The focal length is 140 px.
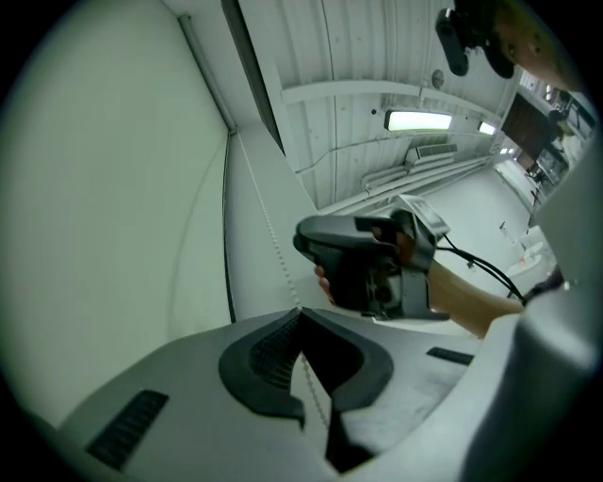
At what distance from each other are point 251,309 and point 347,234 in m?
0.23

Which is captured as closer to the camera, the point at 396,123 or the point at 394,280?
the point at 394,280

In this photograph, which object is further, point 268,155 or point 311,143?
point 311,143

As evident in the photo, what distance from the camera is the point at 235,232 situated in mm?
341

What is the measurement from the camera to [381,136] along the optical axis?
157.5 cm

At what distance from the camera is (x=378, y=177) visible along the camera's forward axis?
207.8cm

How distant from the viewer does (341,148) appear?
1622mm

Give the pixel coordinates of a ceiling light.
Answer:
(424,120)

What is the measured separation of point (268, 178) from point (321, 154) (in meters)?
1.55

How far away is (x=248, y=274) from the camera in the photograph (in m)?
0.29

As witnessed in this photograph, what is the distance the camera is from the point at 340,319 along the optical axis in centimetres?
8.5

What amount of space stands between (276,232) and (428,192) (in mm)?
3129

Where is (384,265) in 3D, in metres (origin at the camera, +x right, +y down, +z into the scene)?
(0.082, 0.025, 0.127)

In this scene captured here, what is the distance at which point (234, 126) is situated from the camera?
720mm

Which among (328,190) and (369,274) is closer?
(369,274)

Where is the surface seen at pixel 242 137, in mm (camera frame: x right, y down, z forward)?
(-333, -582, 669)

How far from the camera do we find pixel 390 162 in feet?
6.58

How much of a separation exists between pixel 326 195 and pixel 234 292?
2.30m
